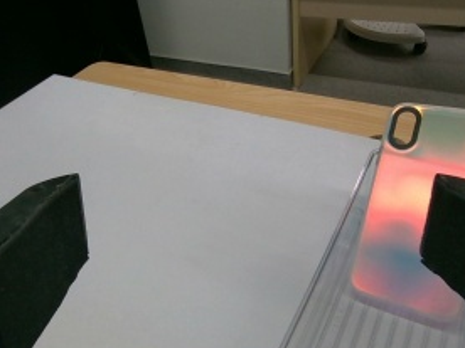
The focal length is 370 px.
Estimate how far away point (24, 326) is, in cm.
6.6
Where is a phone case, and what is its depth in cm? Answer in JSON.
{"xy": [452, 143], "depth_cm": 25.0}
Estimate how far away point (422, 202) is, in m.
0.253
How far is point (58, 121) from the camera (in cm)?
52.3
